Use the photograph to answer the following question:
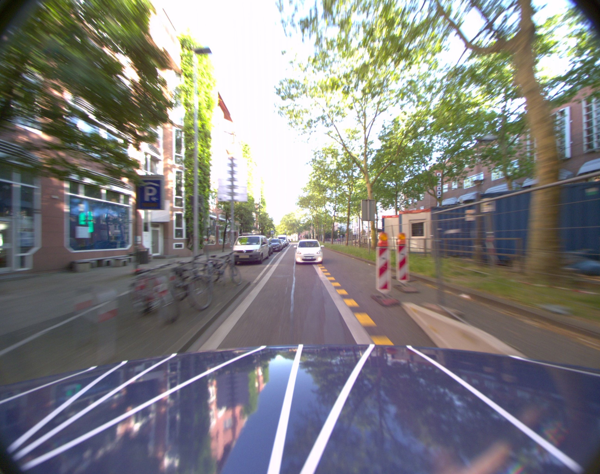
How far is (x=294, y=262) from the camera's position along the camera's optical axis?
1449cm

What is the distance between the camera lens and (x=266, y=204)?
58.7 meters

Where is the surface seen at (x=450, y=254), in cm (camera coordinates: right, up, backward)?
(723, -75, -1019)

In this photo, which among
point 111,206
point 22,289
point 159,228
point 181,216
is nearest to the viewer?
point 22,289

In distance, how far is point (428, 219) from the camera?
42.1 ft

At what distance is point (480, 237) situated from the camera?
22.9ft

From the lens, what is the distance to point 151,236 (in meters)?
16.1

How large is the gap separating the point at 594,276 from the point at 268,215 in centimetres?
5233

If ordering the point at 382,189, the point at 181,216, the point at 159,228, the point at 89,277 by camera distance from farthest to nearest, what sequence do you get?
the point at 382,189
the point at 181,216
the point at 159,228
the point at 89,277

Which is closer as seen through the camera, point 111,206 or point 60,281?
point 60,281

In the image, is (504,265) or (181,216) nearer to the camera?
(504,265)

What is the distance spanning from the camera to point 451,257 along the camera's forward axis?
8744 millimetres

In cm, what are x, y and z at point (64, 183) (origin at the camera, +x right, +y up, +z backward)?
(-977, 231, -867)

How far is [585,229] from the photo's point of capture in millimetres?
6181

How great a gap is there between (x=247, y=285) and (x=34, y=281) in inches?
346

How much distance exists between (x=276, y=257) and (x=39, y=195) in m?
13.7

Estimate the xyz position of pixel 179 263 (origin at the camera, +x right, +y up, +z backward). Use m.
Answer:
(-8.27, -1.63, -14.33)

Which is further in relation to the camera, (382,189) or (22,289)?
(382,189)

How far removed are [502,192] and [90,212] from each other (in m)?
45.8

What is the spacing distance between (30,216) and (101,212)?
324 centimetres

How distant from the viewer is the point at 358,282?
27.3ft

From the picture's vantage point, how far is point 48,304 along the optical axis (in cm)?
559

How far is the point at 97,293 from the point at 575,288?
1320cm
